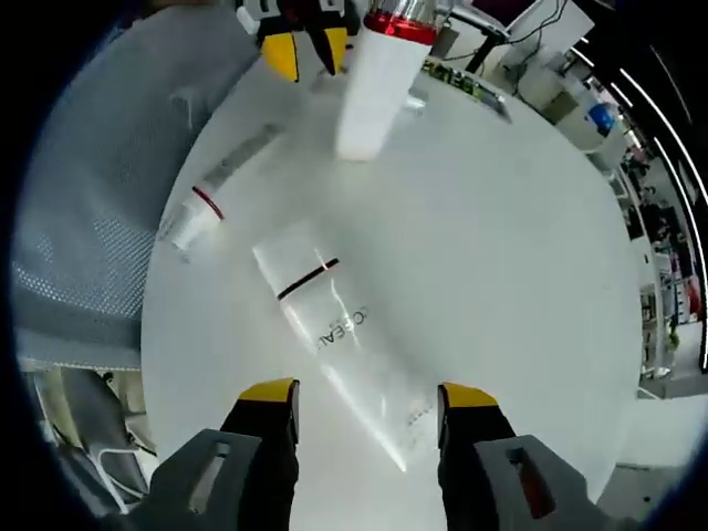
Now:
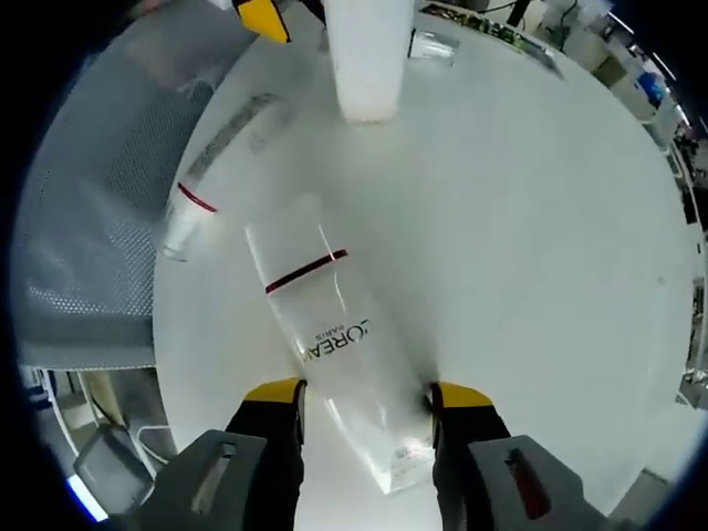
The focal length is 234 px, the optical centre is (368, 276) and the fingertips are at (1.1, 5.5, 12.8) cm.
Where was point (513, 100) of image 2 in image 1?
[471, 142]
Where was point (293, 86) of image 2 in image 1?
[291, 119]
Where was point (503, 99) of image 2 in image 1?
[463, 141]
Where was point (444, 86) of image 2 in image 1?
[416, 130]
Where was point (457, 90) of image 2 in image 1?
[427, 132]
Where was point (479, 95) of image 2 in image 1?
[444, 138]
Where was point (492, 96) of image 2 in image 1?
[454, 139]
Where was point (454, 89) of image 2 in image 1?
[424, 131]
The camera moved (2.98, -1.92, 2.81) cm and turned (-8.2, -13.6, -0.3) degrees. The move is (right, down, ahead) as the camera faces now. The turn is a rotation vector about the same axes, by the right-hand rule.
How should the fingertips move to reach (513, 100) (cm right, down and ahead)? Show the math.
In image 1: (471, 142)
Lens distortion: too large to triangulate
Depth ~ 13.4 cm
Right of the camera ~ 13.0 cm
Down from the camera ~ -15.9 cm
Offset = (right, down, depth) - fingertips = (13.0, -15.9, 13.4) - (1.1, 5.5, 12.8) = (11.9, -21.4, 0.6) cm
Between the fingers? no
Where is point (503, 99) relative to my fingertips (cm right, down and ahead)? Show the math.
In image 1: (463, 141)
Lens distortion: too large to triangulate
Depth ~ 13.3 cm
Right of the camera ~ 11.7 cm
Down from the camera ~ -15.5 cm
Offset = (right, down, depth) - fingertips = (11.7, -15.5, 13.3) - (1.1, 5.5, 12.8) = (10.6, -21.0, 0.5) cm
Between the fingers? no
